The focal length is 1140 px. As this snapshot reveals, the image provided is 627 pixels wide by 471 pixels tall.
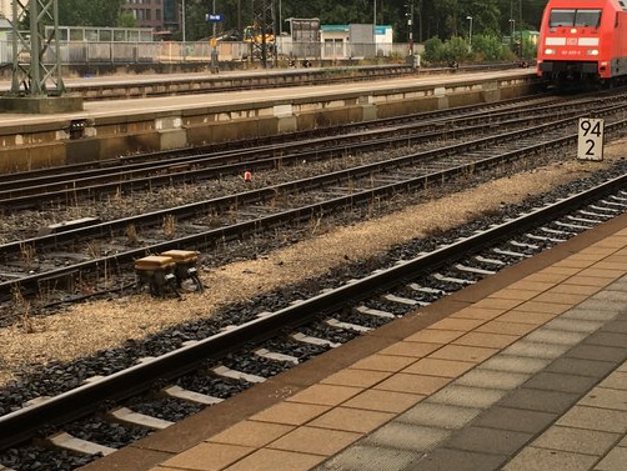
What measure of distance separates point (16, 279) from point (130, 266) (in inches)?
52.1

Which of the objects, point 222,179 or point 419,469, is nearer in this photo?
point 419,469

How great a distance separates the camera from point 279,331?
7.52m

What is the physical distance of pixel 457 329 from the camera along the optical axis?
7.20m

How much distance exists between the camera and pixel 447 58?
62540 millimetres

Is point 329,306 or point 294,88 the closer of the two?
point 329,306

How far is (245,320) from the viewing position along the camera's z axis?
8.23 m

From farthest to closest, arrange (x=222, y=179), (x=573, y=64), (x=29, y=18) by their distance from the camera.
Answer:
(x=573, y=64), (x=29, y=18), (x=222, y=179)

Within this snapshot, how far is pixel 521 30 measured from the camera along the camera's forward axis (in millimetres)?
77400

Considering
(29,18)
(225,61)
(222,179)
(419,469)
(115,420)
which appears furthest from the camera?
(225,61)

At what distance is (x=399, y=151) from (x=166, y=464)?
1502 centimetres

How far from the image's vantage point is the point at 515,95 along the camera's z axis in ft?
116

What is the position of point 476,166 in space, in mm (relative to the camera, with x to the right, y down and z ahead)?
(2504, -1055, 17304)

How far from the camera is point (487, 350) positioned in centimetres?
664

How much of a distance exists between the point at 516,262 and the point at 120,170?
26.5ft

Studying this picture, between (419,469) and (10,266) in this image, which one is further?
(10,266)

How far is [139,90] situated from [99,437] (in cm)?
2787

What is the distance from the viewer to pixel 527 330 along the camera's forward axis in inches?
279

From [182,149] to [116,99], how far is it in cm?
1148

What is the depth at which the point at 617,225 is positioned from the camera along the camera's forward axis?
11.3m

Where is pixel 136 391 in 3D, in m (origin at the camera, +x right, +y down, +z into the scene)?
(-0.96, 0.85, 6.36)

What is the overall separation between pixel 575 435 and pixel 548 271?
3.97 metres

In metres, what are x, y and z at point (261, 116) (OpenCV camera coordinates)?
(-1.02, -2.37, 22.74)
